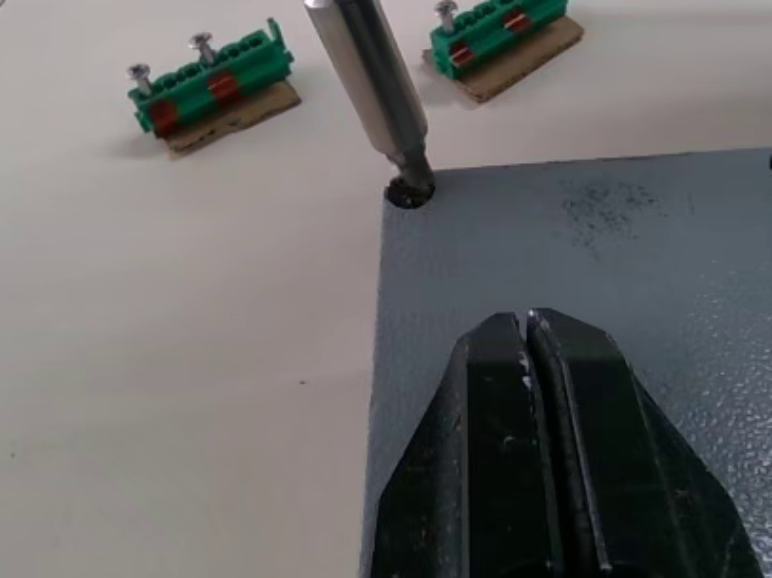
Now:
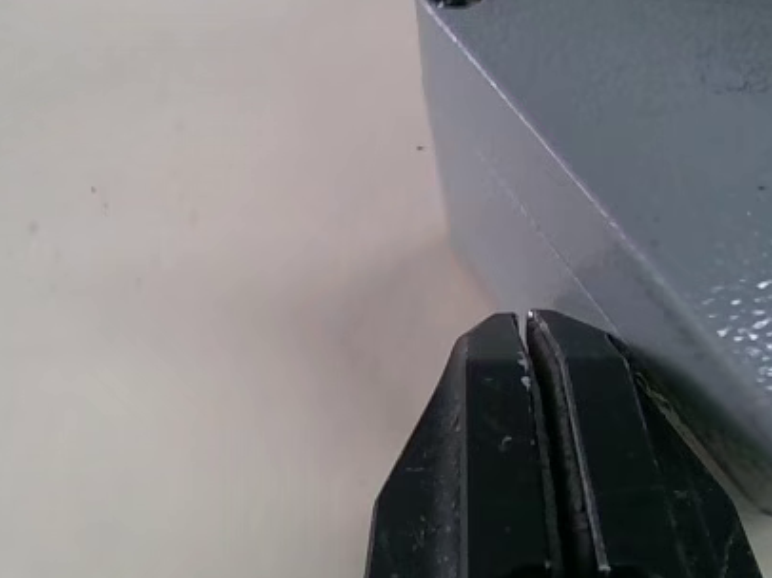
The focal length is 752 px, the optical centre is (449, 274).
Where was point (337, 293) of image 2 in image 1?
[234, 538]
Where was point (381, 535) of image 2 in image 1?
on the gripper
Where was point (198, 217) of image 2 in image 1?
[109, 476]
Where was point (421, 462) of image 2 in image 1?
on the gripper
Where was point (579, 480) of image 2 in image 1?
on the gripper
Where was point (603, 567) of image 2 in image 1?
on the gripper
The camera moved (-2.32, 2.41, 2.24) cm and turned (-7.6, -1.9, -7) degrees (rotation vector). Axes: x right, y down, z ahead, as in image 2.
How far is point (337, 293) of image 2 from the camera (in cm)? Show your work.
In image 1: (234, 538)
Lens distortion: small
With the camera's turn undone = (234, 538) rotated by (7.6, 1.9, 7) degrees = (244, 404)
Disparity in y = 404 - 293 = 111 px
Pixels from centre = 404 - 274 = 130 px
Depth = (focal length * move down - pixels from centre * move ahead) / disparity = (752 * 2.41 - 130 * 2.24) / 111 = (1812.32 - 291.2) / 111 = 1521.12 / 111 = 13.7 cm
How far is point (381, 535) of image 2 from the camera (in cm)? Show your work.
In image 1: it moves with the camera, so can't triangulate
Depth ~ 6.2 cm
